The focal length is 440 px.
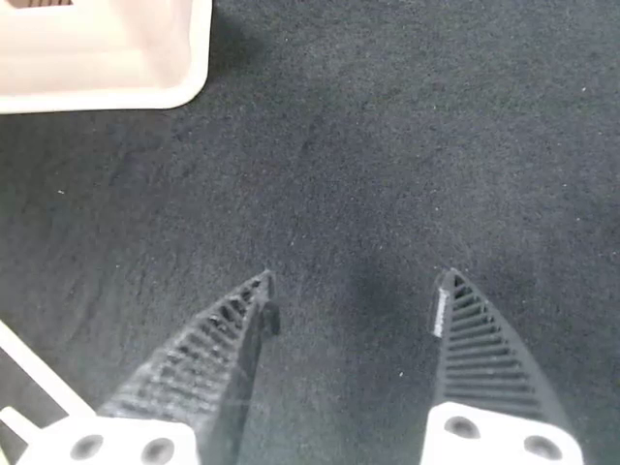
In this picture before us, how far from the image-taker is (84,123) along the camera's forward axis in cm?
18.7

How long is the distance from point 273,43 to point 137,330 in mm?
133

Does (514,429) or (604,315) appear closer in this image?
(514,429)

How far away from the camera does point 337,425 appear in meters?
0.151

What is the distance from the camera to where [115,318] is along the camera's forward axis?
16.4 cm

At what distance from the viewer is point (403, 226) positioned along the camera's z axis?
169mm

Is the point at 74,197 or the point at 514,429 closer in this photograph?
the point at 514,429

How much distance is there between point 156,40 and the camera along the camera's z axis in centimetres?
15.9

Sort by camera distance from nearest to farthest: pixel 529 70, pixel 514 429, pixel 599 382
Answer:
pixel 514 429, pixel 599 382, pixel 529 70

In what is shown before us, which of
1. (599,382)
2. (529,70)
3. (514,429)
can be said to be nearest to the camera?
(514,429)

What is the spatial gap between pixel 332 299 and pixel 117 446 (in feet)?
0.327

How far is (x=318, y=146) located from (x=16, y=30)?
0.111 metres

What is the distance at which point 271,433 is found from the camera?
0.151 meters

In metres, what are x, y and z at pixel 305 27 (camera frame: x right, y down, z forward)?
(-0.007, -0.092, 0.196)

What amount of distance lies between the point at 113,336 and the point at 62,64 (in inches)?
4.08

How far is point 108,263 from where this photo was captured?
17.0 cm

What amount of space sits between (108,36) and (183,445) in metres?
0.139

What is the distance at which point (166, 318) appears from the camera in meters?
0.163

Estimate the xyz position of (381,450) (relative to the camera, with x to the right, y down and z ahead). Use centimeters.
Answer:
(2.0, 7.4, 14.8)

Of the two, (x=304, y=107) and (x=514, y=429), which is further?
(x=304, y=107)

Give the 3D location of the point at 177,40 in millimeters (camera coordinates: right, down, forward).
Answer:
(-56, -75, 171)

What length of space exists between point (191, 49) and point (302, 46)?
0.048m

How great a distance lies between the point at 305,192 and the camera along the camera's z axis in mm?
175
